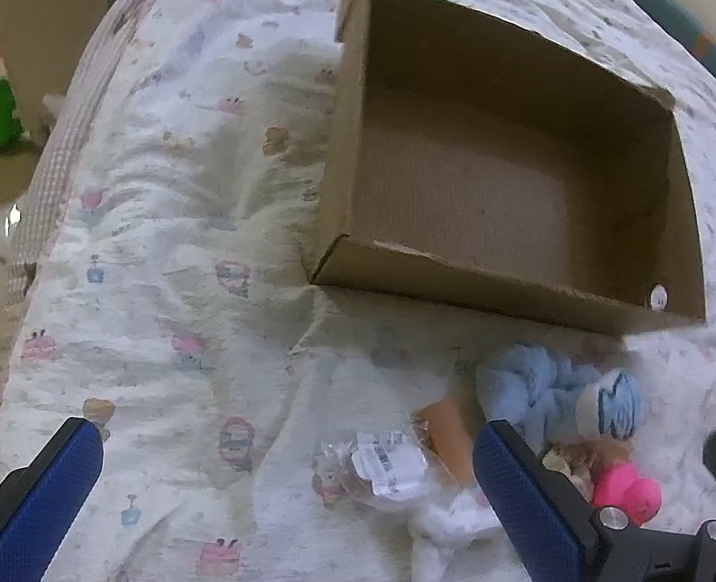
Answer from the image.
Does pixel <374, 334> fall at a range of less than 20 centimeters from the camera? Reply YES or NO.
NO
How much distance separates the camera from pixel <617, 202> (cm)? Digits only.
36.5
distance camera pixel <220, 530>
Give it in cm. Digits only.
18.4
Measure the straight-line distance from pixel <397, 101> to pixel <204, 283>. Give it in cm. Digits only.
21.2
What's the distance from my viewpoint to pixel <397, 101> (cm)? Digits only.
33.4
